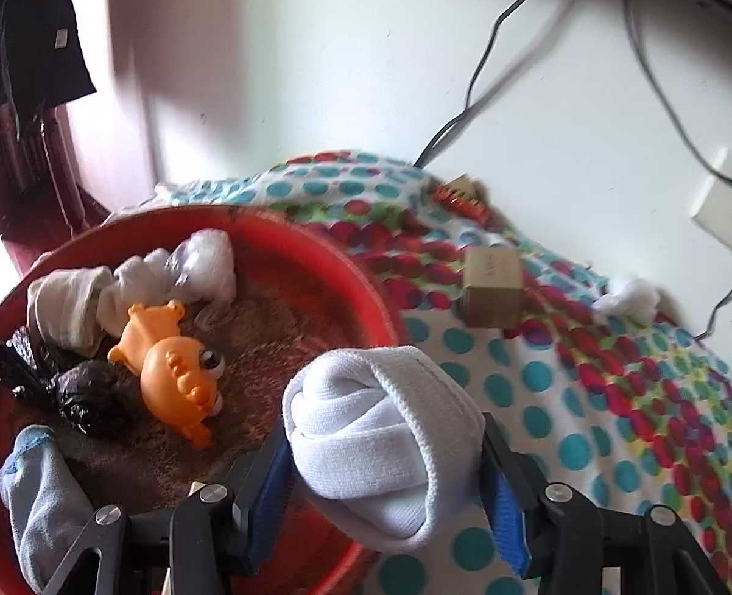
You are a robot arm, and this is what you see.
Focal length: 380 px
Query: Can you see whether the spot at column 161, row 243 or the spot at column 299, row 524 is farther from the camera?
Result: the spot at column 161, row 243
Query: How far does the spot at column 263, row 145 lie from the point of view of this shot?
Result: approximately 56.1 centimetres
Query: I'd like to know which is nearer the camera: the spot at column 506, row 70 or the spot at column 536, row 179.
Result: the spot at column 506, row 70
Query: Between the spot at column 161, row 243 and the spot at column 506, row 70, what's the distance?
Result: approximately 36.6 centimetres
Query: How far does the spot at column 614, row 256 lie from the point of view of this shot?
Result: approximately 33.8 centimetres
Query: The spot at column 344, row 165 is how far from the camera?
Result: approximately 39.8 centimetres
